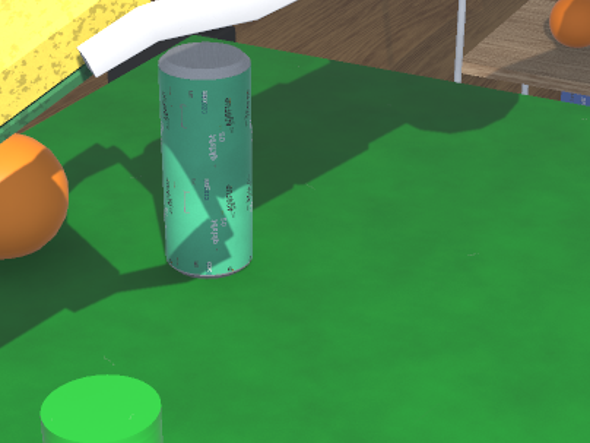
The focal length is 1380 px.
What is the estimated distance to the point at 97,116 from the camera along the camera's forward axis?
3.467 feet

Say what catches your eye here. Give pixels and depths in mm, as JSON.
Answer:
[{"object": "can", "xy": [206, 158], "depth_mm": 791}]

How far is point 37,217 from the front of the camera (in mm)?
820

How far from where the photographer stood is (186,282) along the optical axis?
32.54 inches

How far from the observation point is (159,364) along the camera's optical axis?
74.6cm

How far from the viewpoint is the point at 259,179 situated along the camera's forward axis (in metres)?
0.96

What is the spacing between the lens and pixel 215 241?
0.82 m

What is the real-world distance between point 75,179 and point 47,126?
98 millimetres

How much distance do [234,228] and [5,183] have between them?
0.14 meters

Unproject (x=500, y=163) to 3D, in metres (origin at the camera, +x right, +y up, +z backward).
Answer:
(0.147, 0.042, -0.984)

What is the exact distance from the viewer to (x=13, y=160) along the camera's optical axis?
2.677ft

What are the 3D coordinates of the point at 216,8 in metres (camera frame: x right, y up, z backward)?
(-0.025, 0.068, -0.438)

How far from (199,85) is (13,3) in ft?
1.09

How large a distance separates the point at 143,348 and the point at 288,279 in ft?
0.36

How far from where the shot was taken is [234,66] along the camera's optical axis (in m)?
0.78
